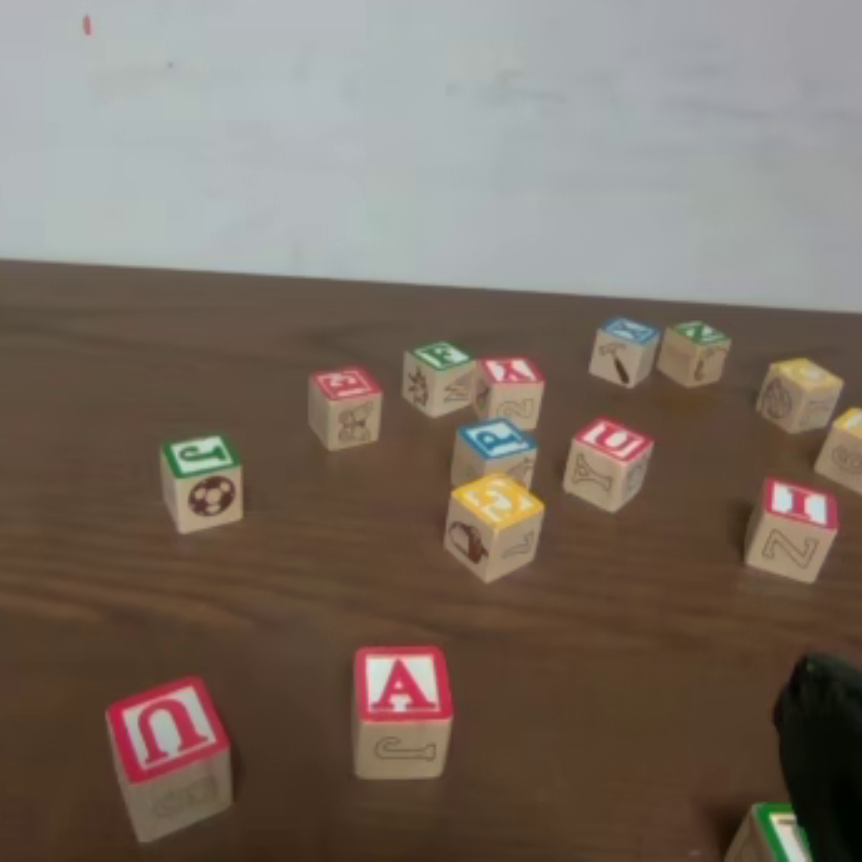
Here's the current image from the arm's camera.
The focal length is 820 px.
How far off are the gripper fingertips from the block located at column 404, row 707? It's 17.1 centimeters.
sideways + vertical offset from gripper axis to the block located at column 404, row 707 Move 1.1 centimeters to the right and 12.4 centimeters down.
